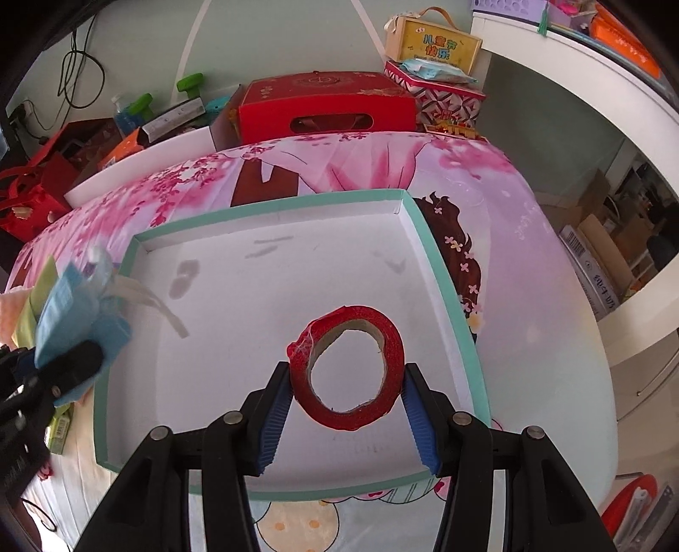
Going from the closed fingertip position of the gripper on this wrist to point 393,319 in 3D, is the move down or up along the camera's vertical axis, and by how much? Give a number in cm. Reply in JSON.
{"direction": "up", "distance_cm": 2.1}

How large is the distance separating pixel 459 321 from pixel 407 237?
3.92 inches

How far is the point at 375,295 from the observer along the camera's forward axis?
20.5cm

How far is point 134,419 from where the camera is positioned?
0.148 meters

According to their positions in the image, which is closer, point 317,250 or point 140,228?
point 317,250

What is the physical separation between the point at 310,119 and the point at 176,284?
1.202 ft

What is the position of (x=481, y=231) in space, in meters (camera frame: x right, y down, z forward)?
(0.144, -0.072, 0.241)

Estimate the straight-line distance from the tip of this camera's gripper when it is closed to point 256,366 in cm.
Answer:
8.1

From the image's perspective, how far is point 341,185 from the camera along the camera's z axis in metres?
0.274

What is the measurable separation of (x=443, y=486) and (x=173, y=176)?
482mm

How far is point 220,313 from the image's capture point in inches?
7.75

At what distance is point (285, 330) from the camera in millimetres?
191

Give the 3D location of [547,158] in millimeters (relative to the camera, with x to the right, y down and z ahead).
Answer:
(882, -613, 748)

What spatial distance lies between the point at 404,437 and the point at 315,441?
5.9cm

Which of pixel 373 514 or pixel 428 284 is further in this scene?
pixel 428 284

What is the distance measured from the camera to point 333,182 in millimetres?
276

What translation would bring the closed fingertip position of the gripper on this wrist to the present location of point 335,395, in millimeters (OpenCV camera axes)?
(-6, 28, 39)

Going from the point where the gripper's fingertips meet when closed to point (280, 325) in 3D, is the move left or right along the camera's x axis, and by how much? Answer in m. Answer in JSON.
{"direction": "left", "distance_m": 0.049}

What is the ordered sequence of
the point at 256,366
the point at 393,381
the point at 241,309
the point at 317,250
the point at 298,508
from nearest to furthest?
the point at 393,381
the point at 298,508
the point at 256,366
the point at 241,309
the point at 317,250

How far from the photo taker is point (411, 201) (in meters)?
0.222

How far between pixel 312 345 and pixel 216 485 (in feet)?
0.242

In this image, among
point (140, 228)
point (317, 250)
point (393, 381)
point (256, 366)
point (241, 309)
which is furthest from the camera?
point (140, 228)

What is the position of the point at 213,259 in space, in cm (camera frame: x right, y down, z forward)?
(-12.2, -3.8, 22.3)

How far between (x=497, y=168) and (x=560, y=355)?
28.0cm

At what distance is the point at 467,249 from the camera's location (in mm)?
229

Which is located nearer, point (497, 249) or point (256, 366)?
point (256, 366)

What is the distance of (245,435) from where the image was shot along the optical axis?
0.072m
